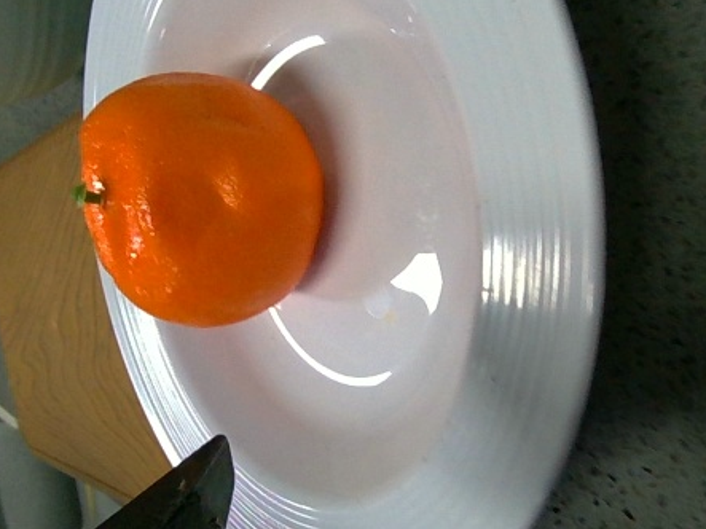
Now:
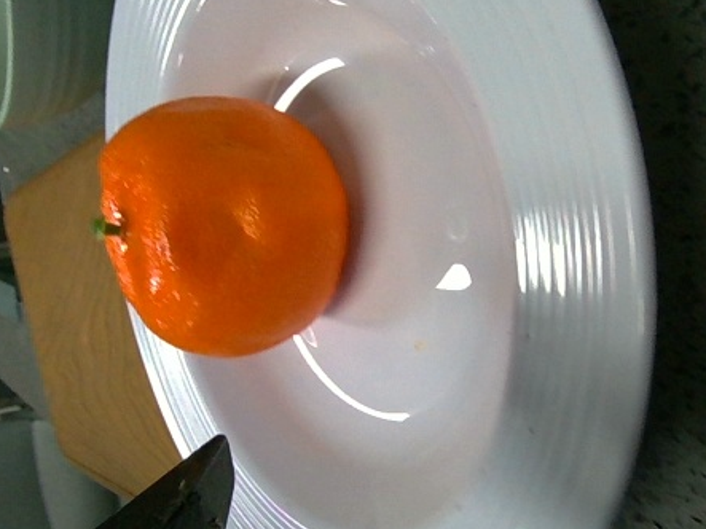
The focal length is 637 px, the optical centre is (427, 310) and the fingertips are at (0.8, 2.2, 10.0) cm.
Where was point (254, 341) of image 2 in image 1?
[230, 311]
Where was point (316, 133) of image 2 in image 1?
[292, 111]
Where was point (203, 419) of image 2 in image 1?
[177, 395]
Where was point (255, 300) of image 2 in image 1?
[233, 269]
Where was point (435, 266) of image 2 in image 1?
[405, 244]
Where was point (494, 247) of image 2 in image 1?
[461, 228]
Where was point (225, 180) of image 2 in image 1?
[206, 151]
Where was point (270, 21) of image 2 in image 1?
[252, 1]
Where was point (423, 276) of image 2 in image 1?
[392, 253]
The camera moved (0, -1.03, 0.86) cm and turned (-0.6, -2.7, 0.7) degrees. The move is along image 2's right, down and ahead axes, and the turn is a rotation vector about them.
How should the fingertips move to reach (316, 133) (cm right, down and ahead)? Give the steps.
Same point in image 1: (292, 111)
Lens distortion: small
Without the rotation = (292, 111) rotated by (0.6, 2.7, -0.7) degrees = (320, 107)
Parallax in y = 107 - 133 = -26 px
Pixels from centre = 107 - 310 = -203 px
Depth = (focal length × move down - pixels from centre × move ahead) / parallax = (637 × (-1.03) - (-203) × 0.86) / (-26) = (-656.11 - (-174.58)) / (-26) = -481.53 / (-26) = 18.5 cm
Right of the camera = (x - centre x) × depth / focal length = (316 - 427) × 18.5 / 637 = -3.2 cm
Down from the camera = (y - centre y) × depth / focal length = (133 - 310) × 18.5 / 637 = -5.1 cm
From the fingertips = (right, down, depth) - fingertips = (-3.2, -5.1, 18.5) - (0.8, 2.2, 10.0) = (-4.0, -7.3, 8.5) cm
Would the fingertips close on that exact spot? no
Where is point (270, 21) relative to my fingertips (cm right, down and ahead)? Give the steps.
Same point in image 1: (252, 1)
Lens distortion: small
Without the rotation = (252, 1) rotated by (0.6, 2.7, -0.7) degrees = (279, -2)
Parallax in y = -2 - 21 = -23 px
Pixels from centre = -2 - 310 = -312 px
Depth = (focal length × move down - pixels from centre × move ahead) / parallax = (637 × (-1.03) - (-312) × 0.86) / (-23) = (-656.11 - (-268.32)) / (-23) = -387.79 / (-23) = 16.9 cm
Right of the camera = (x - centre x) × depth / focal length = (270 - 427) × 16.9 / 637 = -4.2 cm
Down from the camera = (y - centre y) × depth / focal length = (21 - 310) × 16.9 / 637 = -7.7 cm
From the fingertips = (right, down, depth) - fingertips = (-4.2, -7.7, 16.9) - (0.8, 2.2, 10.0) = (-5.0, -9.9, 6.9) cm
Would the fingertips close on that exact spot? no
